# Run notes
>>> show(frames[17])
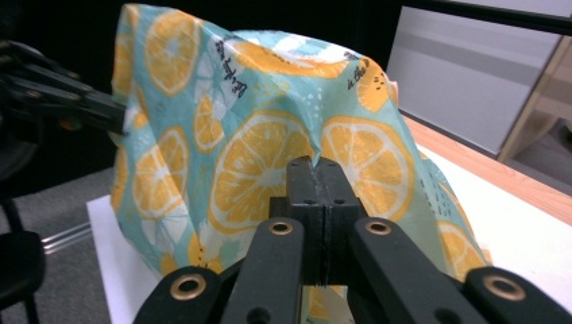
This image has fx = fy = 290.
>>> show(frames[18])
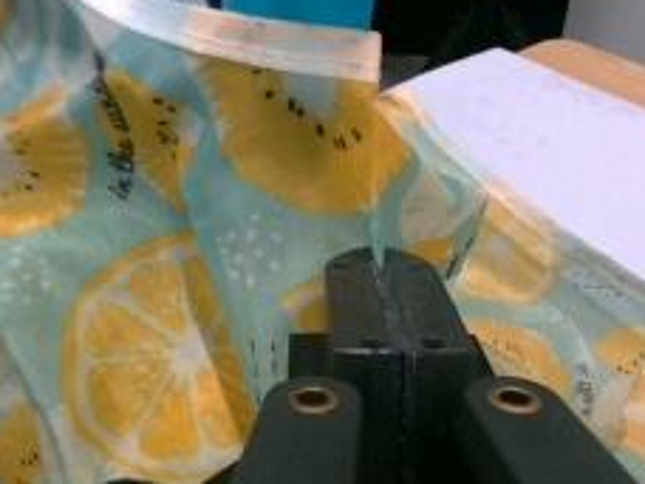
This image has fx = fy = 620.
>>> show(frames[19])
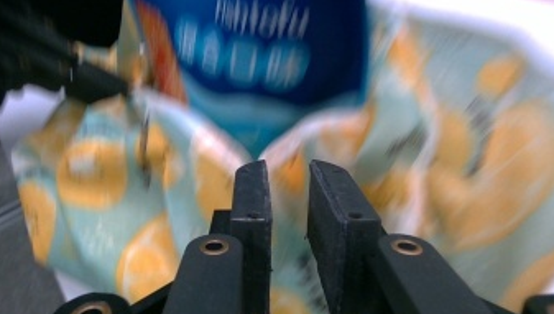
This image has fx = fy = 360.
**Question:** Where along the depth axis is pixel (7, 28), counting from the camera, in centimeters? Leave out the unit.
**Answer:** 20.5

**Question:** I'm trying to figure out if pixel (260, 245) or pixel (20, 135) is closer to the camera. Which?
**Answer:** pixel (260, 245)

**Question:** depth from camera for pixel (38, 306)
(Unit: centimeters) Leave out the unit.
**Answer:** 85.9

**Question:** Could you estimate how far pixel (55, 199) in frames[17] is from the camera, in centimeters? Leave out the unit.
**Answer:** 132.3

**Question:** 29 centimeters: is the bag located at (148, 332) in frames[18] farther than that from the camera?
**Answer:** Nope.

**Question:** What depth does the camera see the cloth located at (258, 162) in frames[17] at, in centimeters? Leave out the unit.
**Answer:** 12.7

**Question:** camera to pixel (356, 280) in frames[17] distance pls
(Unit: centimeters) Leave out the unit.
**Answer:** 7.1

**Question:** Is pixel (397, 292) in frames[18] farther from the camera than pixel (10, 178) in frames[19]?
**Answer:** Nope.

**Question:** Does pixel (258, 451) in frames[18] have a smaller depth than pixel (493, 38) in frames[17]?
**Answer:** Yep.

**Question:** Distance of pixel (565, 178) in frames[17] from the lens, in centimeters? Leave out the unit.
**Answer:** 132.7

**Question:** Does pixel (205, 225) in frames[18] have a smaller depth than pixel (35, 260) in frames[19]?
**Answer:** Yep.

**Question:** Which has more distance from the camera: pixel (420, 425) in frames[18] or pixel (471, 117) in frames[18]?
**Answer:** pixel (471, 117) in frames[18]

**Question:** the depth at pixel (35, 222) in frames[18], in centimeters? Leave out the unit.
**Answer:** 14.8

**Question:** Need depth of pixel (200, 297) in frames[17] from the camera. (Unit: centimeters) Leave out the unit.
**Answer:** 5.1

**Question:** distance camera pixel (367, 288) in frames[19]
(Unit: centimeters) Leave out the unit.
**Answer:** 7.3

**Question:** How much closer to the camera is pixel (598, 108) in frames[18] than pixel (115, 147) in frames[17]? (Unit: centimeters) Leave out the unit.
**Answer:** 80.5

